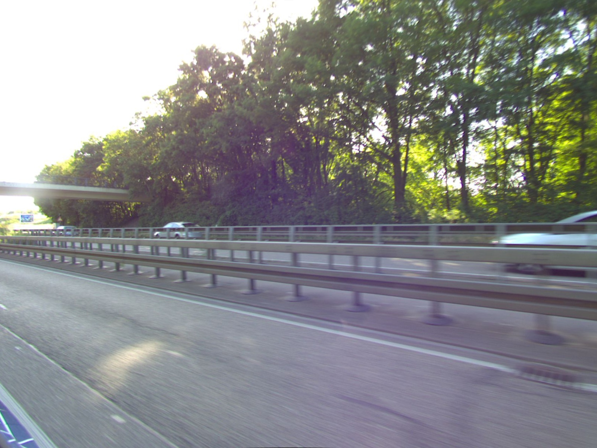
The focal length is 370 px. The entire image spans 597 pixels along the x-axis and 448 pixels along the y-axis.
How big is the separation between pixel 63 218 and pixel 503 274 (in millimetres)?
78944

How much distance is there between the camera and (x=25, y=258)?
1935 centimetres

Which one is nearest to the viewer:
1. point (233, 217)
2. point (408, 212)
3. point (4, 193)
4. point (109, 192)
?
point (408, 212)

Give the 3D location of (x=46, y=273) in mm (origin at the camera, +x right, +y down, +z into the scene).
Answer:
(-8997, 1709, 13080)

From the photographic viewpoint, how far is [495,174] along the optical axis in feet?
79.8

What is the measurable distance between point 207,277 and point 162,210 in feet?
120

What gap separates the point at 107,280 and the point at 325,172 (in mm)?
27461

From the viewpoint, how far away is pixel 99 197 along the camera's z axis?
4900 cm

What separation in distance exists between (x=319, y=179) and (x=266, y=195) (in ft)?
15.2

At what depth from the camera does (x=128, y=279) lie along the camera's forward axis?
10.7 meters

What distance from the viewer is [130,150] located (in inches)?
1511

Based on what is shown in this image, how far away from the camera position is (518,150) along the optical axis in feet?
66.4

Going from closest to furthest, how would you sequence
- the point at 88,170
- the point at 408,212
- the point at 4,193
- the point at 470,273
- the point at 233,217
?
the point at 470,273, the point at 408,212, the point at 233,217, the point at 4,193, the point at 88,170

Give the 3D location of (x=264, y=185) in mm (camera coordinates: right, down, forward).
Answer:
(-3099, -3379, 33546)

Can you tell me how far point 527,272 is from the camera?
27.8ft

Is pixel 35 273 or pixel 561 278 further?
pixel 35 273

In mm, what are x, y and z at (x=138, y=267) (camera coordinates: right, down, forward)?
(-5028, 1342, 11607)

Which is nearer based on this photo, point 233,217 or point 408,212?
point 408,212

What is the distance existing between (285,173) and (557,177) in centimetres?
2284

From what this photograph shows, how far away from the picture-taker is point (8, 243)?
2184 cm

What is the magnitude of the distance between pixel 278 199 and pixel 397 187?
33.2ft

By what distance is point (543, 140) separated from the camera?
806 inches

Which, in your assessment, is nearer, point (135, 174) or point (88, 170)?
point (135, 174)
